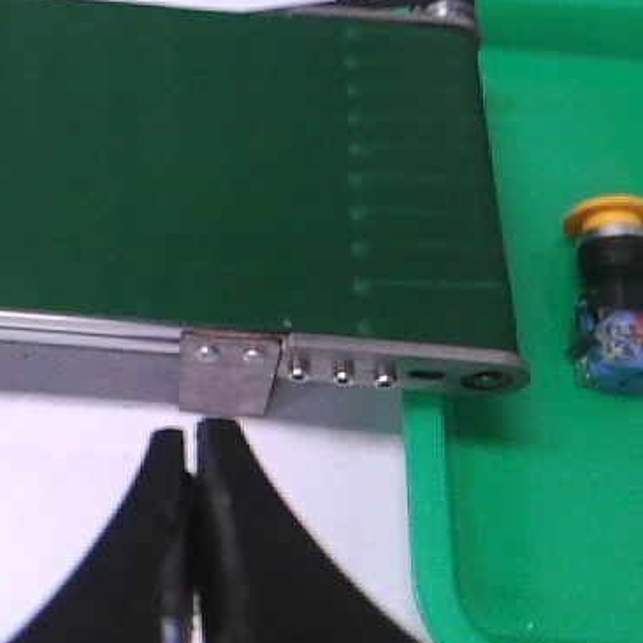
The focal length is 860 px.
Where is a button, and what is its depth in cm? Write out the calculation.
Pixel: (624, 296)
Edge pixels: (623, 195), (631, 392)
Size in the image = √((631 − 623)² + (392 − 195)²) = 197 px
True size ≈ 7.4 cm
Depth = focal length × true size / size in the image = 860 × 7.4 / 197 = 32.3 cm
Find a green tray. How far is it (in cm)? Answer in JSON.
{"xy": [617, 557], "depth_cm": 30.5}
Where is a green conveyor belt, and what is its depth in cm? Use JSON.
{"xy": [55, 153], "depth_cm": 30.3}
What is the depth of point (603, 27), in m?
0.40
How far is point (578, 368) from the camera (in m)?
0.33
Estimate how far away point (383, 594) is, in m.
0.30
